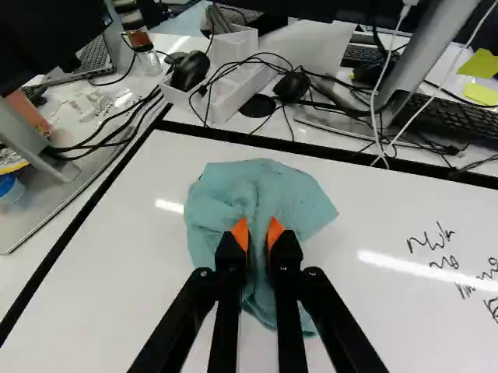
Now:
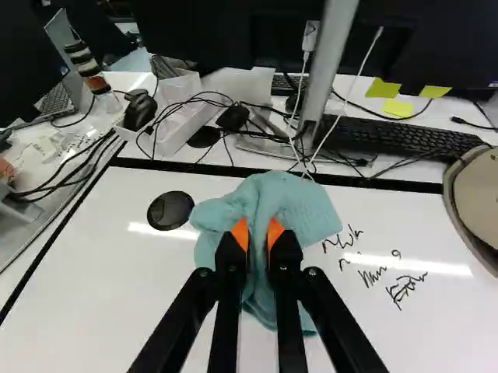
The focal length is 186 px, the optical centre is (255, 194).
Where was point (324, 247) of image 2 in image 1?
[410, 246]
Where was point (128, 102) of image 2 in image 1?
[169, 65]
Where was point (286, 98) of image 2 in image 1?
[351, 70]
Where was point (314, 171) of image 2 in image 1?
[394, 155]
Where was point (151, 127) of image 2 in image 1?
[205, 86]
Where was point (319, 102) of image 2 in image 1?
[424, 67]
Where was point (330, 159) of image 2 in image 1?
[412, 143]
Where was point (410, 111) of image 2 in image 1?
[495, 99]
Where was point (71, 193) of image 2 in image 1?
[111, 155]
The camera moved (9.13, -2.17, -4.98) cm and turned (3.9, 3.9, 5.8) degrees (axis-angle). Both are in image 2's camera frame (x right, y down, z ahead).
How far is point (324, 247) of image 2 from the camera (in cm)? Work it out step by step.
Match in image 1: (410, 246)
Lens distortion: small
With the camera's turn undone = (410, 246) rotated by (-3.9, -3.9, -5.8) degrees = (397, 242)
Shift in x = 397 − 324 = 73 px
Pixels from centre = 397 − 255 = 142 px
Depth = (focal length × move right − pixels from centre × move ahead) ÷ shift = (186 × 9.13 − 142 × (-4.98)) ÷ 73 = (1698.18 − (-707.16)) ÷ 73 = 2405.34 ÷ 73 = 32.9 cm
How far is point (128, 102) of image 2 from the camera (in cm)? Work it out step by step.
Match in image 1: (169, 65)
Lens distortion: small
With the camera's turn undone = (169, 65) rotated by (-3.9, -3.9, -5.8) degrees = (145, 88)
Shift in x = 145 − 128 = 17 px
Pixels from centre = 145 − 255 = -110 px
Depth = (focal length × move right − pixels from centre × move ahead) ÷ shift = (186 × 9.13 − (-110) × (-4.98)) ÷ 17 = (1698.18 − 547.8) ÷ 17 = 1150.38 ÷ 17 = 67.7 cm
